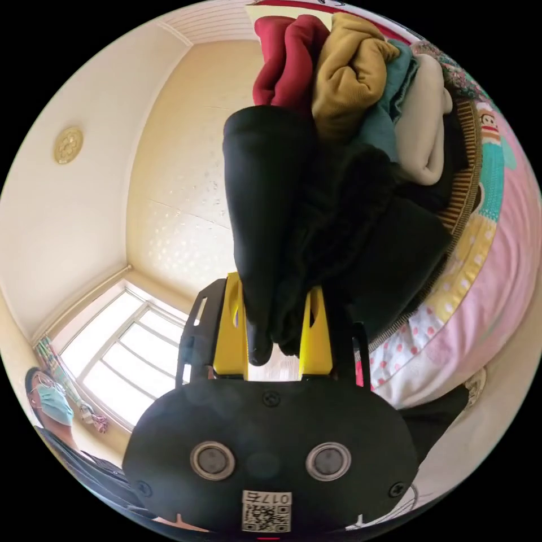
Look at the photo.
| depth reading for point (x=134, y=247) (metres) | 2.00 |
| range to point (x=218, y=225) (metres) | 1.72 |
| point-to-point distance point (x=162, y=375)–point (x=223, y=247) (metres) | 1.83 |
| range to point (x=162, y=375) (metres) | 1.49 |
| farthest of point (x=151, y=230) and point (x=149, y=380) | point (x=151, y=230) |
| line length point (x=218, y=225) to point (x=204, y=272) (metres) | 0.72 |
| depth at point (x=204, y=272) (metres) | 2.09 |
